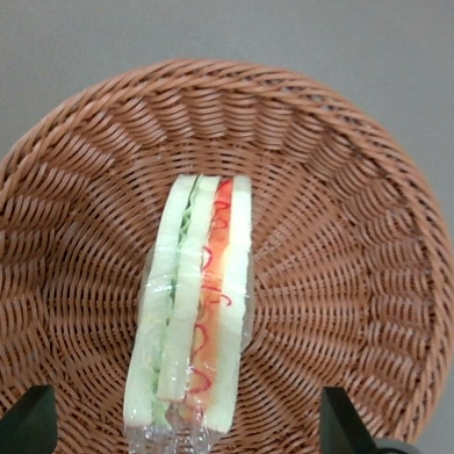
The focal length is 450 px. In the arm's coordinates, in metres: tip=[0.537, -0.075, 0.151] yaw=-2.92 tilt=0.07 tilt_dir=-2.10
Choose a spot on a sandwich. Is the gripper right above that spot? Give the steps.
Sandwich: pixel (195, 302)
Going straight down, the gripper lands at: (192, 360)
Error right in the image ≈ 0.002 m
Error up in the image ≈ 0.021 m
Image right, in the arm's axes = (cos(yaw), sin(yaw)) = (cos(-2.92), sin(-2.92)) = (-0.976, -0.220)
Image up, in the arm's axes = (-sin(yaw), cos(yaw)) = (0.220, -0.976)
Move = error right × image right + error up × image up = 0.002 × (-0.976, -0.220) + 0.021 × (0.220, -0.976) = (0.003, -0.021) m
Target = tip + move = (0.537, -0.075) + (0.003, -0.021) = (0.540, -0.096) m
Length of the move = √(0.003² + (-0.021)²) = 0.021 m
Lined up (within 0.02 m)? 0.021 ≥ 0.02, so no
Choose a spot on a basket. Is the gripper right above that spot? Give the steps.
Basket: pixel (350, 197)
Going straight down, the gripper lands at: (192, 360)
Error right in the image ≈ 0.100 m
Error up in the image ≈ 0.071 m
Image right, in the arm's axes = (cos(yaw), sin(yaw)) = (cos(-2.92), sin(-2.92)) = (-0.976, -0.220)
Image up, in the arm's axes = (-sin(yaw), cos(yaw)) = (0.220, -0.976)
Move = error right × image right + error up × image up = 0.100 × (-0.976, -0.220) + 0.071 × (0.220, -0.976) = (-0.082, -0.091) m
Target = tip + move = (0.537, -0.075) + (-0.082, -0.091) = (0.455, -0.166) m
Length of the move = √((-0.082)² + (-0.091)²) = 0.122 m
Lined up (within 0.02 m)? 0.122 ≥ 0.02, so no
